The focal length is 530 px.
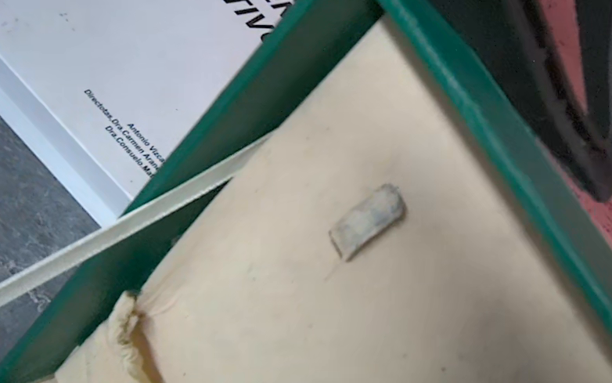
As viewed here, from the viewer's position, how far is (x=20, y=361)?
0.179 metres

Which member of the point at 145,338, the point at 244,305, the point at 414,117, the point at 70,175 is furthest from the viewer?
the point at 70,175

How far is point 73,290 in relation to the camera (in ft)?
0.520

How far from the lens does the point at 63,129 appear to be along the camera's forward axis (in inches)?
9.69

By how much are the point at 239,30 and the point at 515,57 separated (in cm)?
22.8

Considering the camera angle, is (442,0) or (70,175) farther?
(70,175)

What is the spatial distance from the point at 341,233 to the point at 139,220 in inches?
1.86

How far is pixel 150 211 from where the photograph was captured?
0.132m

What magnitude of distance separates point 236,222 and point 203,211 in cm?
1.1

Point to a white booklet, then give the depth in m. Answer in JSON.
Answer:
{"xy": [97, 49], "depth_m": 0.269}

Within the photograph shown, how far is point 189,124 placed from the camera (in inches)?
10.44

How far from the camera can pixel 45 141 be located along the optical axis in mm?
279

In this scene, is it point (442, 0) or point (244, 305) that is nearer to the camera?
point (442, 0)

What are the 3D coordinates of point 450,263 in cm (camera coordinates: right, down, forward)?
(2.8, 1.3, 9.8)

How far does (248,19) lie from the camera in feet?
1.030

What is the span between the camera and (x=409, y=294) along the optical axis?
0.349ft

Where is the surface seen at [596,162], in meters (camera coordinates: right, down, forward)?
(0.073, -0.007, 0.119)

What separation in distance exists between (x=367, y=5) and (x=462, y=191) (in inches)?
1.53
